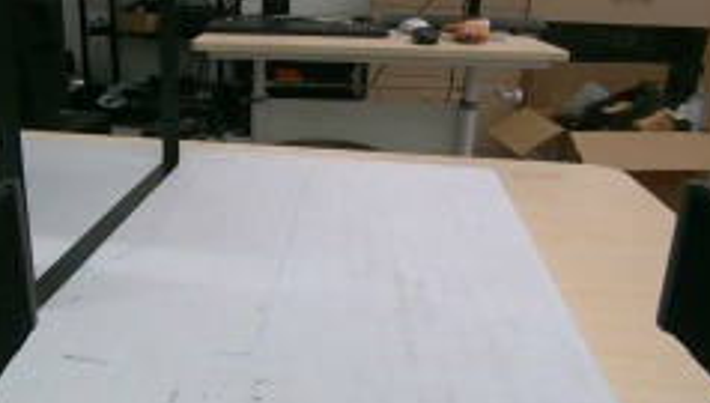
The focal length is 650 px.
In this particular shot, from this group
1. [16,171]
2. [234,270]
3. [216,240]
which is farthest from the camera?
[216,240]

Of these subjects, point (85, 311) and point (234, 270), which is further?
point (234, 270)

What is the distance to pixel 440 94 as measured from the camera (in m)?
2.48

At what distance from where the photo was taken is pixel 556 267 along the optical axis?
0.36 m

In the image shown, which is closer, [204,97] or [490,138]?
[490,138]

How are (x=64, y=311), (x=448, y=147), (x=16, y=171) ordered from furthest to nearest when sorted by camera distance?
(x=448, y=147) > (x=64, y=311) > (x=16, y=171)

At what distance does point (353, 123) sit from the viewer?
6.083 feet

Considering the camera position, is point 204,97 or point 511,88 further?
point 204,97

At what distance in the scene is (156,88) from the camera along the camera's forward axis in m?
3.13

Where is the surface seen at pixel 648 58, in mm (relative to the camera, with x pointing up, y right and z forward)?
(530, 1070, 2470)

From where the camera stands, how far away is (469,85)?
1.77 metres

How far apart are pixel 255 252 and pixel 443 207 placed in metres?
0.13

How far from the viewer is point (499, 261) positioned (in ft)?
1.07

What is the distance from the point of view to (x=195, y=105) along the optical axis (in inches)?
116.19

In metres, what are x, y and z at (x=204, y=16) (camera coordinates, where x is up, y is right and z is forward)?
(0.885, -0.721, 2.998)

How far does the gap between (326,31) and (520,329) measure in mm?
1314

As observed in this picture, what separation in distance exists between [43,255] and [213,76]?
313.6 cm

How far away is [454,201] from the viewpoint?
0.40m

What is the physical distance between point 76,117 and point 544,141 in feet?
4.85

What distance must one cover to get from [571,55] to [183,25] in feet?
5.57

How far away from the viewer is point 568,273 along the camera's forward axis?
0.36 m

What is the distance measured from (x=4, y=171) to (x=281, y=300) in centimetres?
12.1

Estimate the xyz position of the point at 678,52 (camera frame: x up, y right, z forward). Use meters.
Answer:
(0.548, 1.171, 2.461)
